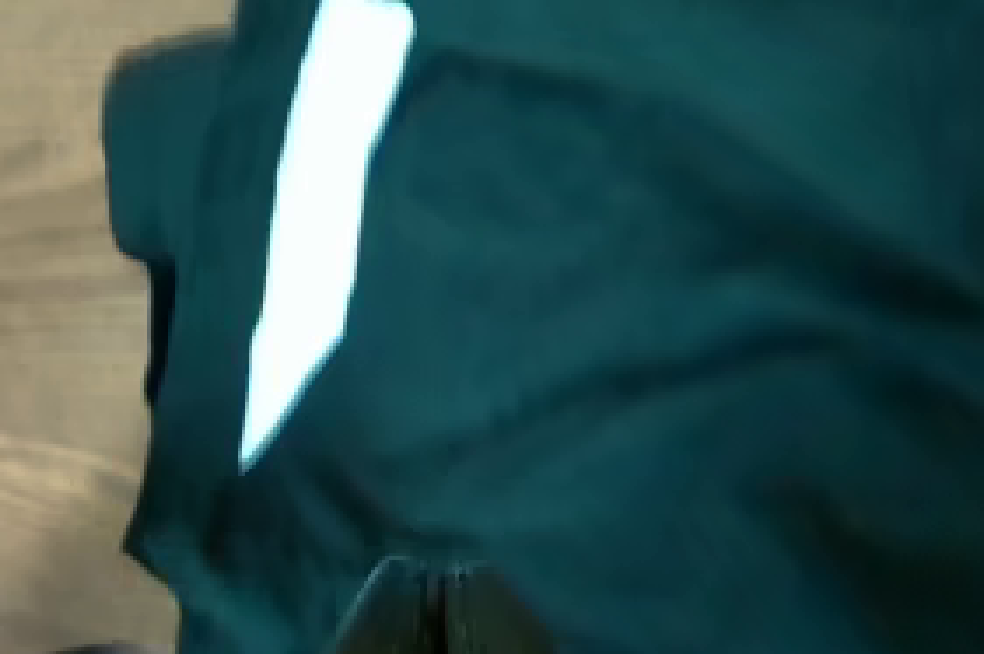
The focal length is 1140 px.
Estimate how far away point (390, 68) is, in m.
0.332
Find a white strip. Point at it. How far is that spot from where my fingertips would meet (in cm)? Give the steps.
Where the fingertips would meet: at (435, 621), depth ≈ 9.5 cm
White strip: at (358, 36), depth ≈ 33.4 cm
Ahead = object depth - fingertip depth = 33.4 - 9.5 = 23.9 cm
Right of the fingertips ≈ -2.3 cm
Down from the fingertips ≈ -8.4 cm
Straight-line distance = √(ahead² + right² + down²) = √(23.9² + (-2.3)² + (-8.4)²) = 25.4 cm
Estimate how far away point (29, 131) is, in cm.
44.5
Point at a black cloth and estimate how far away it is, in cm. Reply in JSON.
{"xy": [856, 92], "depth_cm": 28.4}
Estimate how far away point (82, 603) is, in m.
0.446
